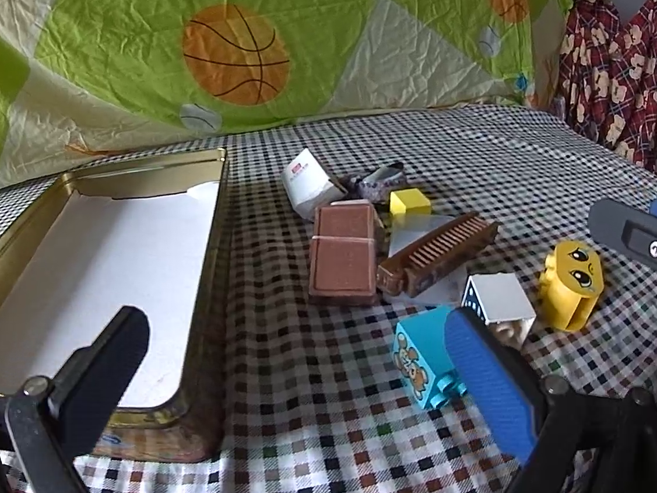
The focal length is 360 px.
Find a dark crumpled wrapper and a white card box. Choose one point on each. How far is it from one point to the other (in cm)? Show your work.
Dark crumpled wrapper: at (376, 179), depth ≈ 30.5 cm
White card box: at (309, 182), depth ≈ 31.3 cm
Gap in the image plane ≈ 5.8 cm
Depth gap = 31.3 - 30.5 = 0.8 cm
Straight-line distance = sqrt(gap in the image plane^2 + depth gap^2) = sqrt(5.8^2 + 0.8^2) = 5.9 cm
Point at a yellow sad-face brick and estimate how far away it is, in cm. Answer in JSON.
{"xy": [568, 284], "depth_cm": 16.6}
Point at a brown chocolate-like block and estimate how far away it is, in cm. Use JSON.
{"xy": [344, 258], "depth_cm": 22.6}
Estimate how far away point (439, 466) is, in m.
0.118
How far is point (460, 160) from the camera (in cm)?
41.4
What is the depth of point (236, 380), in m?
0.173
